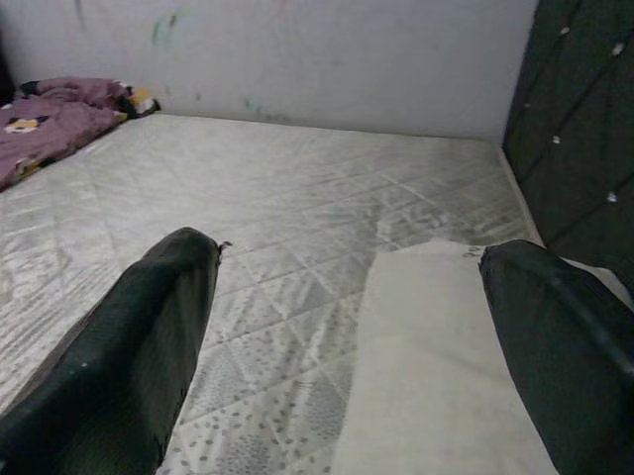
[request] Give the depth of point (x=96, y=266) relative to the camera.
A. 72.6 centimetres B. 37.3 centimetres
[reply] A.
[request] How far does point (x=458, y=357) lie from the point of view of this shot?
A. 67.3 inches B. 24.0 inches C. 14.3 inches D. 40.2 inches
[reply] C.
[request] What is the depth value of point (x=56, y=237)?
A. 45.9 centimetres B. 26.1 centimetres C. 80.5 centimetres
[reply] C.
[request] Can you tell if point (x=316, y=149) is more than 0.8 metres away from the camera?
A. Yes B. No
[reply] A.
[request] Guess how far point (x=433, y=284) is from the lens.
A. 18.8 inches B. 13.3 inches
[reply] A.
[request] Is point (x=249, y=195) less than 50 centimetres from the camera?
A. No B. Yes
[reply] A.
